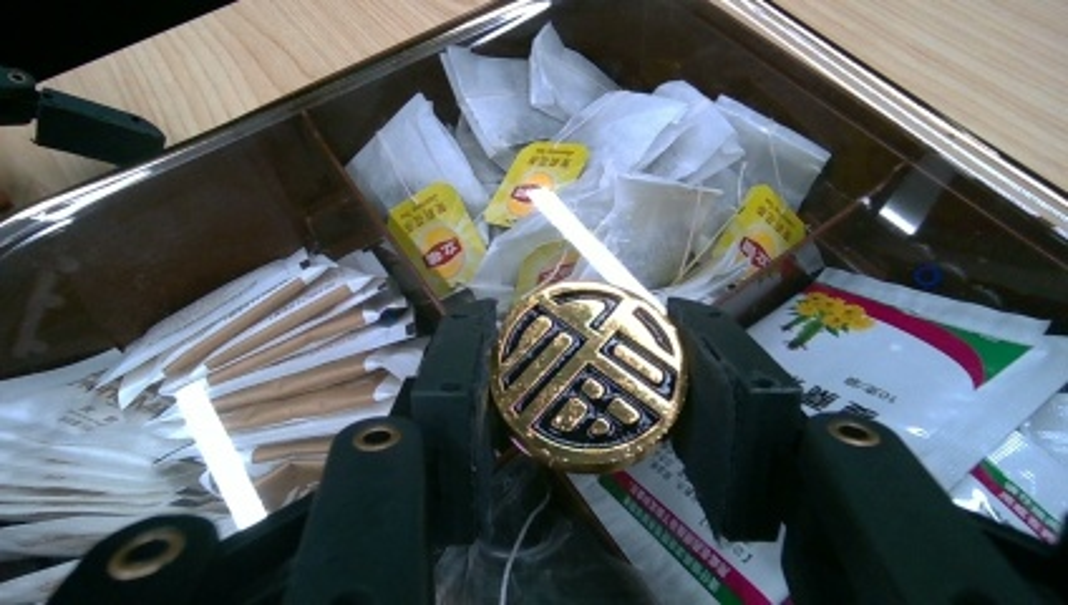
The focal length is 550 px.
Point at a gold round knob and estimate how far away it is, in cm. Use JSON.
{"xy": [588, 376], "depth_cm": 8.8}
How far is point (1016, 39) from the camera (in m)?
0.26
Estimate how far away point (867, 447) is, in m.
0.06
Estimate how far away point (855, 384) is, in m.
0.13
